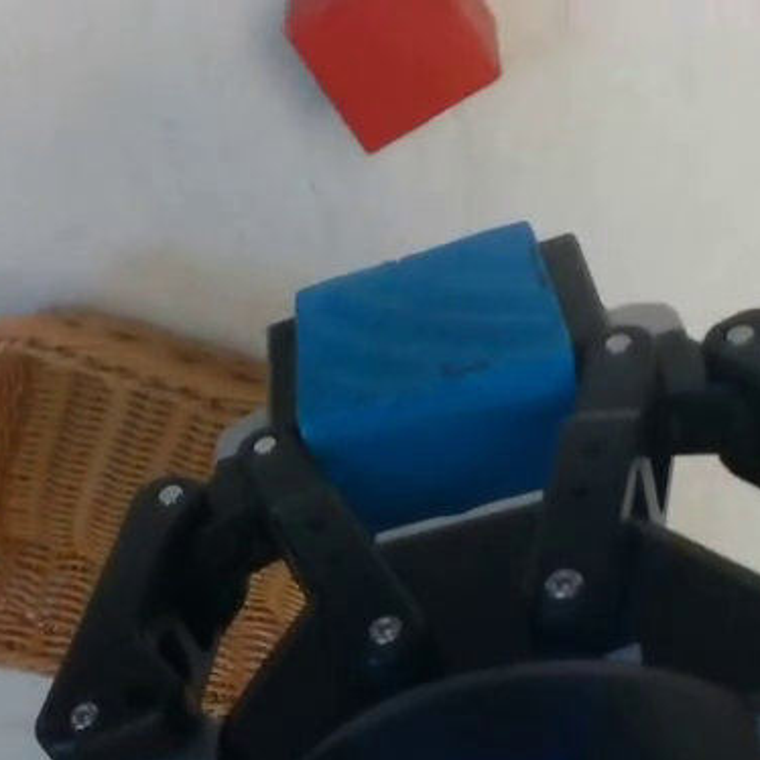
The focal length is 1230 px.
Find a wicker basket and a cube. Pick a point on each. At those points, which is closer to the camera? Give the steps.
Wicker basket: pixel (59, 411), depth ~ 53.5 cm
Cube: pixel (393, 61), depth ~ 37.9 cm
Compare the depths: 37.9 < 53.5
Closer: cube
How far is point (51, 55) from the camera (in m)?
0.438
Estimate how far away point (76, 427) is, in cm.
54.0
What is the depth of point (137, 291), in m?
0.503
